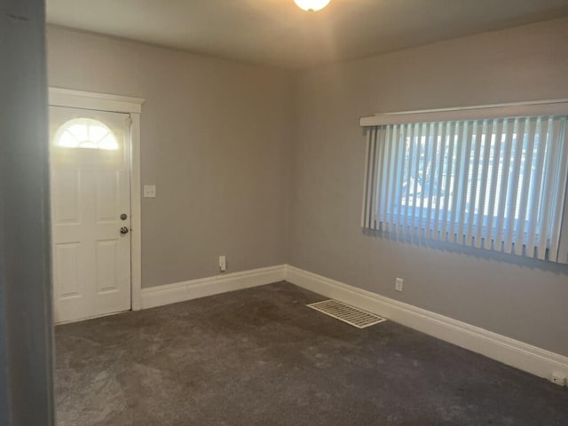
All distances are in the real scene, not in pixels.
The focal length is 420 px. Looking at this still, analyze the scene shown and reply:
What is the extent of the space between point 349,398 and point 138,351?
1650 millimetres

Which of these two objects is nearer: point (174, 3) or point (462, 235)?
point (174, 3)

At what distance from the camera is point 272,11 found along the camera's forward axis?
293 cm

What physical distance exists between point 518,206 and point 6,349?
3351 millimetres

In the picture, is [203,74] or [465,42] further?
[203,74]

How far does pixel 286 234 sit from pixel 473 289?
2.41 meters

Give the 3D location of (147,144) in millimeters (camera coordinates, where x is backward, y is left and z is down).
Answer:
(-4012, 1317, -665)

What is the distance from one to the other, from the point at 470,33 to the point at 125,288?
3785mm

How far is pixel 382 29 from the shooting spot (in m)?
3.28

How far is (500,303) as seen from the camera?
3.27m

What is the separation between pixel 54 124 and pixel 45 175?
358 cm

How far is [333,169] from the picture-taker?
15.0 feet

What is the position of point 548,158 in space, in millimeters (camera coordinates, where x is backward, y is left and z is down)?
(-2910, -1851, -383)

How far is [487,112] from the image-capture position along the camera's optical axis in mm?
3162

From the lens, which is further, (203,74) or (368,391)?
(203,74)

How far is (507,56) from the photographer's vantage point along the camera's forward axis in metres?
3.12

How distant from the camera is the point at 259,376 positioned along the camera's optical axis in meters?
2.93

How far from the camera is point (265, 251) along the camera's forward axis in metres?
5.07

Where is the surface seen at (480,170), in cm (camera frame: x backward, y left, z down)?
(-326, -155, -33)

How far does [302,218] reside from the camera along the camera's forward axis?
505cm

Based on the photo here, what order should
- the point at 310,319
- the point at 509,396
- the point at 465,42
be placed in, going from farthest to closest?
the point at 310,319, the point at 465,42, the point at 509,396

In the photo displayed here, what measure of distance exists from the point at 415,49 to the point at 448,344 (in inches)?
102

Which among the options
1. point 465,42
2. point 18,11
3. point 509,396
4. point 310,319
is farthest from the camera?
point 310,319
